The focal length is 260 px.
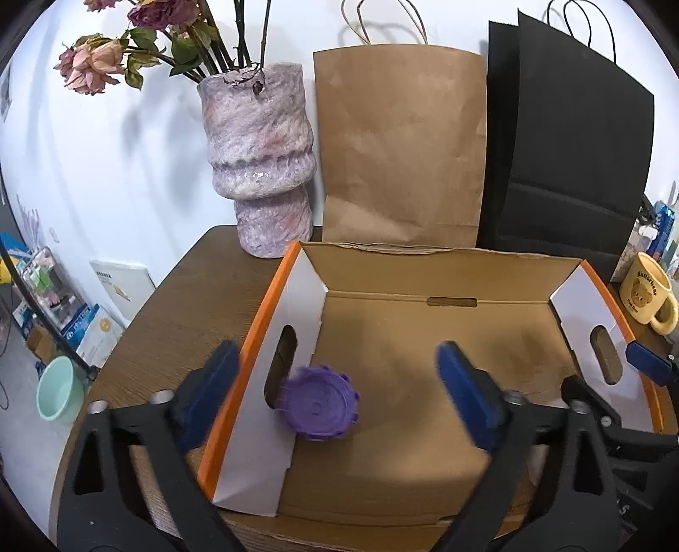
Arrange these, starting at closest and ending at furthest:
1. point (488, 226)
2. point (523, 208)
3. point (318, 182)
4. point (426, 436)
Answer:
point (426, 436) < point (523, 208) < point (488, 226) < point (318, 182)

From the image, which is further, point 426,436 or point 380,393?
point 380,393

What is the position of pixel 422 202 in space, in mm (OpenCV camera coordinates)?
(100, -78, 290)

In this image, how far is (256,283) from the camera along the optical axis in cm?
30.5

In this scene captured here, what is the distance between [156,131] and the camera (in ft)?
1.143

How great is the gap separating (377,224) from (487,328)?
18.0cm

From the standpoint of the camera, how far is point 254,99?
20.6cm

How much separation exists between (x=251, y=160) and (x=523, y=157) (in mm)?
280

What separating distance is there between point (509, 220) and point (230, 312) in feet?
1.069

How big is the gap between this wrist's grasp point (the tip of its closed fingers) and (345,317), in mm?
124

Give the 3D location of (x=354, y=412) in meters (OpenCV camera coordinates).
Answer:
(0.012, 0.098, 0.160)

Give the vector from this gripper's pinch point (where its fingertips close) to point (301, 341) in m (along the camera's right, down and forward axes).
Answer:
(-0.029, 0.024, 0.077)

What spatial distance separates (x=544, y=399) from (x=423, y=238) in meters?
0.230

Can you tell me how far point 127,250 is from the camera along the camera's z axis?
1.869 feet

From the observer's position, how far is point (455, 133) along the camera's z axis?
0.240 metres

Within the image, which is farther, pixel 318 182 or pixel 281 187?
pixel 318 182

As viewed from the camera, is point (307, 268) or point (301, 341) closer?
point (301, 341)

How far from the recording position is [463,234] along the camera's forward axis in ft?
0.975

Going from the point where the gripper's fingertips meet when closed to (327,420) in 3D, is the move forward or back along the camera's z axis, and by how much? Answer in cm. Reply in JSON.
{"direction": "forward", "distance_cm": 2.6}

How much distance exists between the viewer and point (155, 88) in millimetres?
293

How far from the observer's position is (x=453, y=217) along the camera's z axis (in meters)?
0.290

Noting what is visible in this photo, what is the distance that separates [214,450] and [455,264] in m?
0.242

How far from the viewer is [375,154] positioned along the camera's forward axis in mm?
279

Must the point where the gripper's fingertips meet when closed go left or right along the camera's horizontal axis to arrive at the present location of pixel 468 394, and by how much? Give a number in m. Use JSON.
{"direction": "right", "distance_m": 0.045}

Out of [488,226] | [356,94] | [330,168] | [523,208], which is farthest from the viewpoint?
[330,168]

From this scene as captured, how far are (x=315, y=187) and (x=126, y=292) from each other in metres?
0.824

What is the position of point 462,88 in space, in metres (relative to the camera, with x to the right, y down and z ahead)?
(0.135, -0.196, 0.210)
